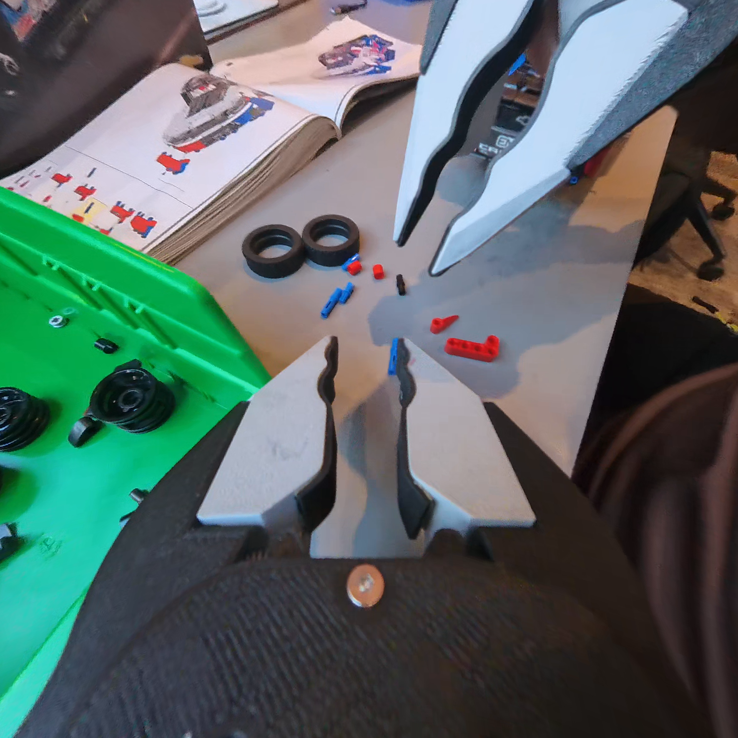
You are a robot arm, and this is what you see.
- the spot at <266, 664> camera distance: 0.042 m
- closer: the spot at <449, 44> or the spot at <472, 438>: the spot at <472, 438>
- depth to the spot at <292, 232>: 0.228 m
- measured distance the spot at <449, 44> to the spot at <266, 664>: 0.181 m
